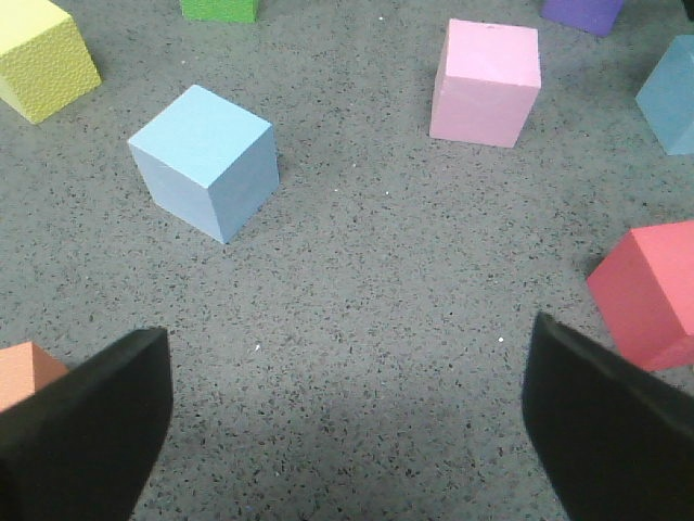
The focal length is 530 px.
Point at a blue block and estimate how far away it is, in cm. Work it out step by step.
Pixel: (206, 154)
Endpoints: (160, 114), (259, 206)
Size in pixels = √((259 − 160)² + (206 − 114)²) = 135 px
Actual size ≈ 8.2 cm
Distance from the camera = focal length × actual size ÷ size in pixels = 530 × 8.2 ÷ 135 = 32.2 cm
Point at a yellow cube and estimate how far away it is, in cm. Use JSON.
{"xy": [47, 65], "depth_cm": 37.0}
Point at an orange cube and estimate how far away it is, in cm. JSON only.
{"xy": [27, 368], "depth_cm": 23.4}
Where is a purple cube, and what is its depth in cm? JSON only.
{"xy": [593, 16], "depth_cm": 45.7}
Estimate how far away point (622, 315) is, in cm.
30.4
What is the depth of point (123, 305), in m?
0.318
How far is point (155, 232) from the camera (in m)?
0.345
